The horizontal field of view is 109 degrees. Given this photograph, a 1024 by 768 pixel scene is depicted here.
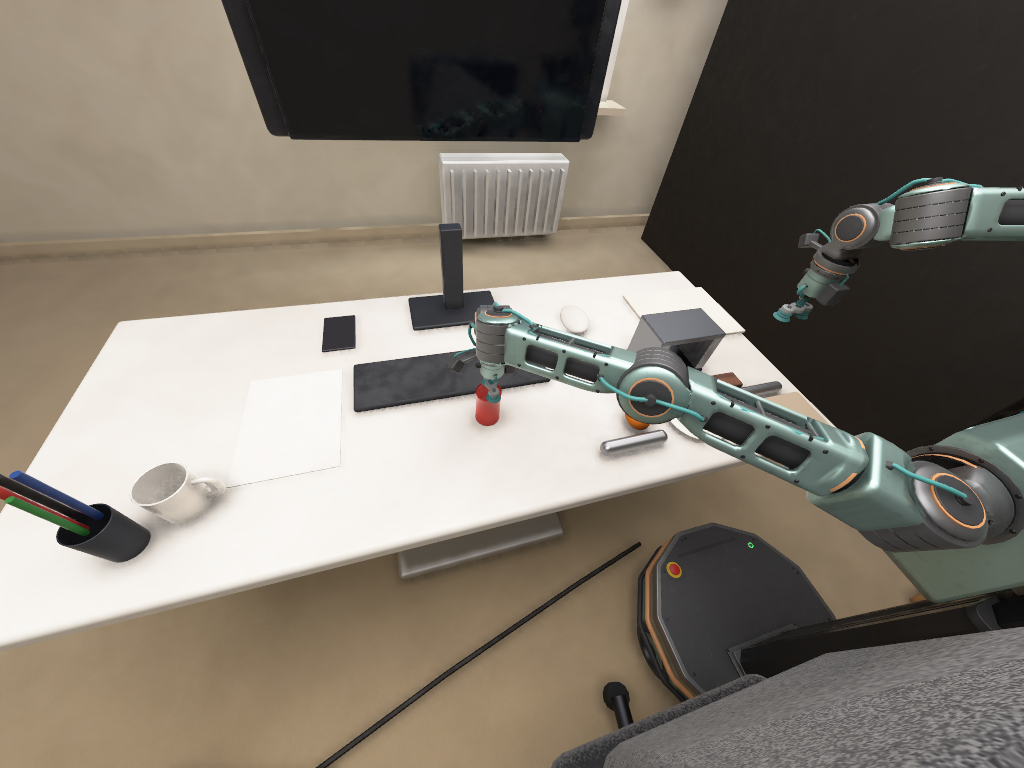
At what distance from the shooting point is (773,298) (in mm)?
2119

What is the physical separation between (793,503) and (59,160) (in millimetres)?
4324

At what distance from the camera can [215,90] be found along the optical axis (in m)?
2.070

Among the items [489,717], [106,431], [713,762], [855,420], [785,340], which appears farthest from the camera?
[785,340]

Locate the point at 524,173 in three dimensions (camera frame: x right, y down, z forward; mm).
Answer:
(87, -1461, 2528)

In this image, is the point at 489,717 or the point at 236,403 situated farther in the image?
the point at 489,717

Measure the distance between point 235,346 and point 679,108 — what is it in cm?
341.1

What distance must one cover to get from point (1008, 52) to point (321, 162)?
3213 mm

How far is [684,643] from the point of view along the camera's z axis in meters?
1.040

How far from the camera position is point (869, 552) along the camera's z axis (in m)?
1.523

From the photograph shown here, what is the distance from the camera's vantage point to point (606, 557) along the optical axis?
4.659ft

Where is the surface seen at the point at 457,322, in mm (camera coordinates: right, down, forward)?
(-170, -192, 1138)

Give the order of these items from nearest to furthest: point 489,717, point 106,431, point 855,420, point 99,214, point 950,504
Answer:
point 950,504
point 106,431
point 489,717
point 855,420
point 99,214

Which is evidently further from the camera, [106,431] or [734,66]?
[734,66]

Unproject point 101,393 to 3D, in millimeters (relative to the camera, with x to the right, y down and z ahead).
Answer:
(-990, 23, 878)

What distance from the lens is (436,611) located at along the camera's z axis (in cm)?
125.6

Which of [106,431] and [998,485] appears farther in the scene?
[106,431]

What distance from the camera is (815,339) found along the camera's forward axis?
1.931 metres

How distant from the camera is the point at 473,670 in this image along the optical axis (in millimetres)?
1160

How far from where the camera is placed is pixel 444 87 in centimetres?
73.7

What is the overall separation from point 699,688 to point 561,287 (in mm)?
1267

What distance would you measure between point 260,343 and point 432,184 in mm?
2210

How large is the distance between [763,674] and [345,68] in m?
1.655
